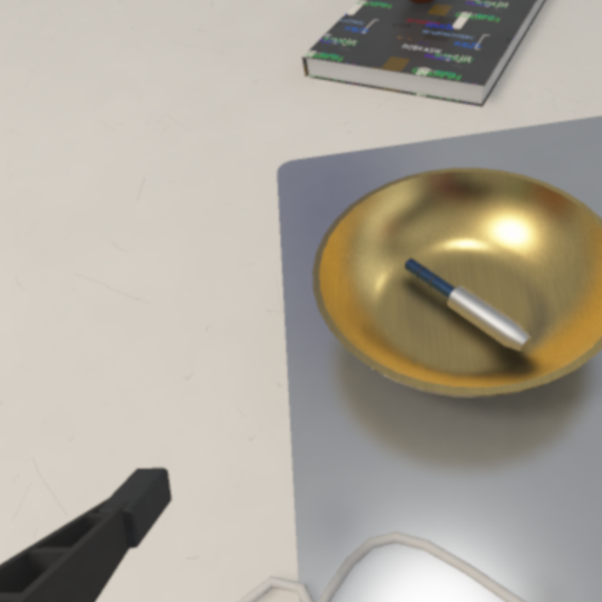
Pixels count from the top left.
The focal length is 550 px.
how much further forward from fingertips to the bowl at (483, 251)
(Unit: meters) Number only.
0.143
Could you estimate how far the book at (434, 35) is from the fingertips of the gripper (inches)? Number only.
13.7
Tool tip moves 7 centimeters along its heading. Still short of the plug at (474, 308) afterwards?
Yes.
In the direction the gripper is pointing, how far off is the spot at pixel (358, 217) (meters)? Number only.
0.134
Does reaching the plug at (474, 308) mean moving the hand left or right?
right
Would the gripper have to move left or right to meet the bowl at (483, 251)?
right
